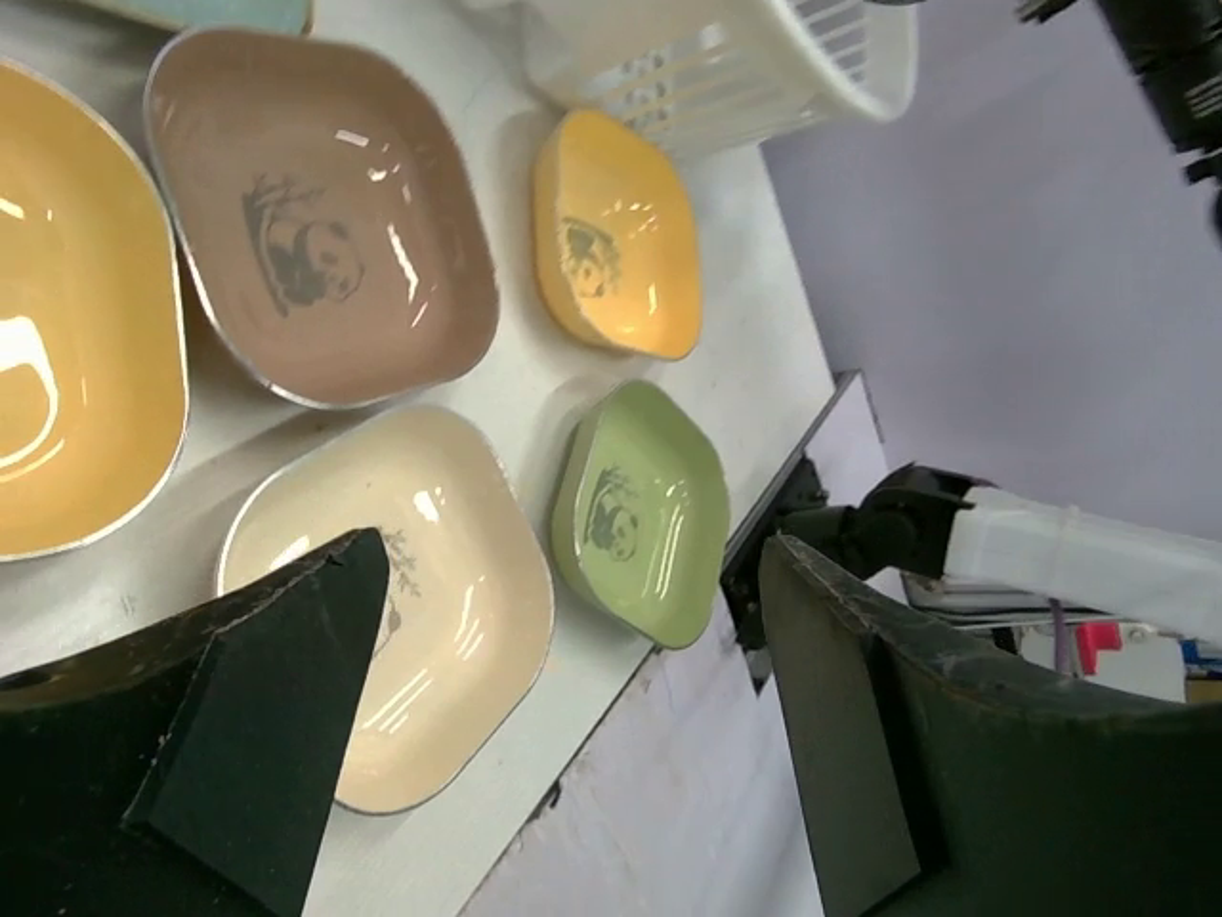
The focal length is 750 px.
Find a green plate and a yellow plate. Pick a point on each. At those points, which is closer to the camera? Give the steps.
Green plate: at (642, 505), depth ≈ 48.7 cm
Yellow plate: at (90, 319), depth ≈ 24.5 cm
Depths: 24.5 < 48.7
Closer to the camera: yellow plate
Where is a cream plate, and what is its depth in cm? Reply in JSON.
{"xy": [464, 639], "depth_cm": 36.3}
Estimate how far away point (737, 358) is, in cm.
61.7
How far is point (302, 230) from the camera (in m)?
0.318
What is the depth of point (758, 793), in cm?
56.8
